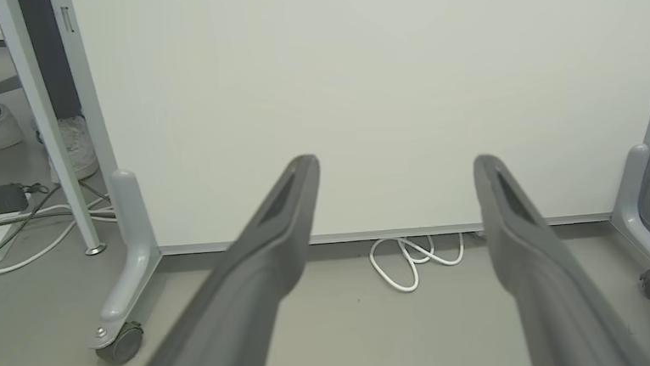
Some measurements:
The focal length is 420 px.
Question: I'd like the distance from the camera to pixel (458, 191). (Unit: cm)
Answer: 76.4 centimetres

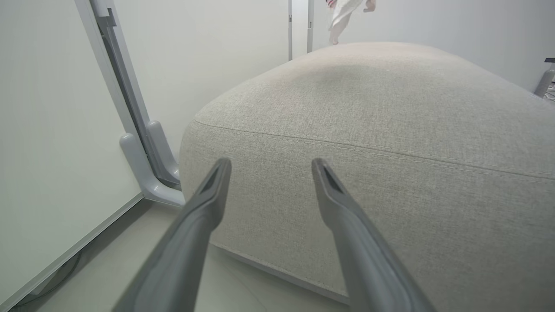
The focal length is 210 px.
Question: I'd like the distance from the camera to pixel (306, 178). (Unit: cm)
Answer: 23.1 centimetres

